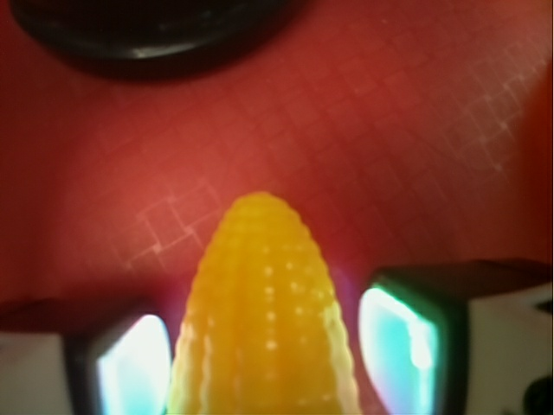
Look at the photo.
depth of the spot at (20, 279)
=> 7.7 cm
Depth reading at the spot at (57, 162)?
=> 7.9 cm
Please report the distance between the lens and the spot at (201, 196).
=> 8.1 cm
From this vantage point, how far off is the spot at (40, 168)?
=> 7.8 cm
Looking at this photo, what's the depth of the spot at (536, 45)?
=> 8.5 cm
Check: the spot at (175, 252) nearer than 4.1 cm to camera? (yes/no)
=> no
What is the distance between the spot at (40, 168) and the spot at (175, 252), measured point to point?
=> 4.7 cm
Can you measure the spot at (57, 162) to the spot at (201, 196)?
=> 4.3 cm
